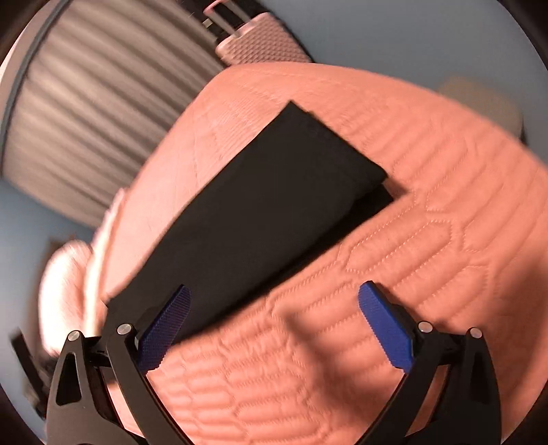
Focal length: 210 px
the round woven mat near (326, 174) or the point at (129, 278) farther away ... not in frame
pants pixel ... (274, 205)
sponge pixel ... sponge not found
